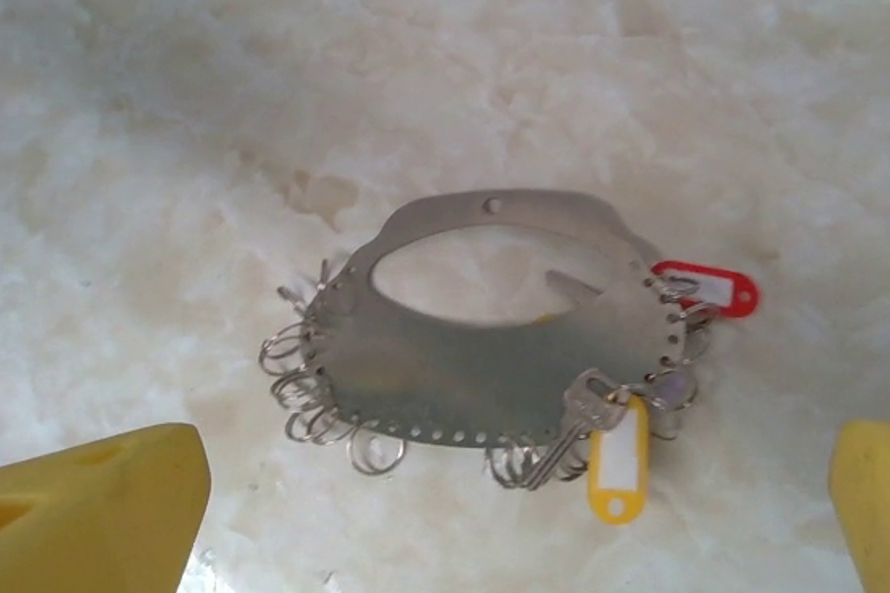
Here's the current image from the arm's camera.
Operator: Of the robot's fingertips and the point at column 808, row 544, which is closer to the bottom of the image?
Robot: The point at column 808, row 544
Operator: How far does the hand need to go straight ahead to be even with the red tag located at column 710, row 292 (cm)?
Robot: Around 17.3 cm
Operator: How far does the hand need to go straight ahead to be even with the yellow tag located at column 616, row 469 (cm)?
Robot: Around 10.1 cm
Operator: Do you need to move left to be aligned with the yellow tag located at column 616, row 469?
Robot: No
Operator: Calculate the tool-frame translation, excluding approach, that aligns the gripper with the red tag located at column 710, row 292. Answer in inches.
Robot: Right 3.4 in; down 3.3 in
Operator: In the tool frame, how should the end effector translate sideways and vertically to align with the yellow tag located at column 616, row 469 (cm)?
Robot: Right 3.7 cm; down 11.5 cm
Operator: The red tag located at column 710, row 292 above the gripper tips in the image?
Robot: Yes
